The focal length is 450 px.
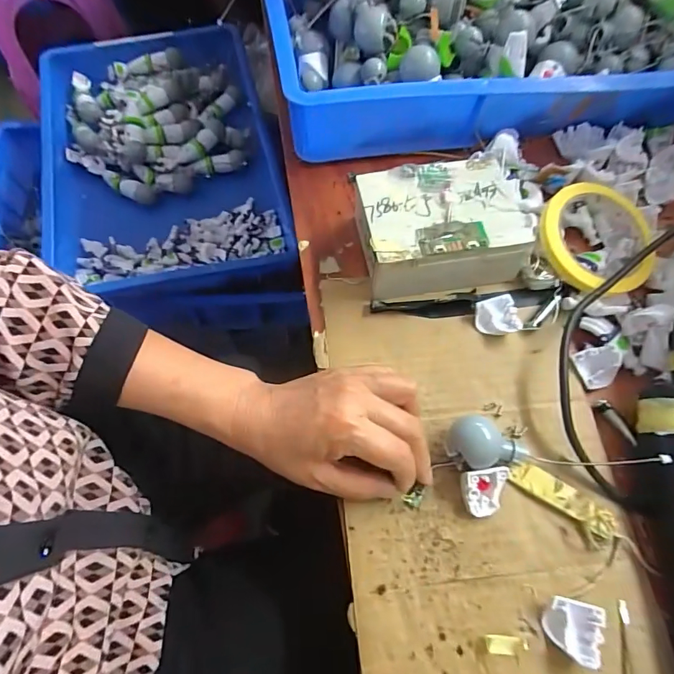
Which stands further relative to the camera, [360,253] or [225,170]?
[225,170]

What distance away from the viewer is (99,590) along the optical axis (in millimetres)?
286

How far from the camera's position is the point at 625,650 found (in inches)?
10.80

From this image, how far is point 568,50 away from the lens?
0.42m

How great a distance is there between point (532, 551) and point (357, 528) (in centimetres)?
11.7

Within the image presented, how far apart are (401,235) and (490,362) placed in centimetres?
12.1

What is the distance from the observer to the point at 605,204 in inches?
15.25

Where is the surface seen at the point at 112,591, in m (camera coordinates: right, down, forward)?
(-0.145, 0.165, 0.290)

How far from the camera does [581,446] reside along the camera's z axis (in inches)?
12.73

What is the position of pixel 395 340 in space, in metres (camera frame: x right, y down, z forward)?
(0.047, 0.003, 0.361)

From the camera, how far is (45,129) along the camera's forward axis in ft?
2.72

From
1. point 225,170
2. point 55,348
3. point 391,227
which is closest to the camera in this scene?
point 55,348

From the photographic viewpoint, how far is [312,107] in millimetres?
369

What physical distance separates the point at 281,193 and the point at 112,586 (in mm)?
664

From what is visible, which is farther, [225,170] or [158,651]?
[225,170]

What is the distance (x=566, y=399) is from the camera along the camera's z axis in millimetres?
340

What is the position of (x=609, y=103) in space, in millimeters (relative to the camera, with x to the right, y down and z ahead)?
(250, -215, 412)

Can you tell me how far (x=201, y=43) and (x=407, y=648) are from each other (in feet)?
3.40

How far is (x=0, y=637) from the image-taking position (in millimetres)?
180

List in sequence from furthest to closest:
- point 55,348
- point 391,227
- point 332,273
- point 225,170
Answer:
point 225,170, point 332,273, point 391,227, point 55,348

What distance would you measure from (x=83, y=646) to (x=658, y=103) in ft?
2.02

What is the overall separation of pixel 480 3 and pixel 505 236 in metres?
0.26

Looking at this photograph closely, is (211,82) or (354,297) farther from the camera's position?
(211,82)
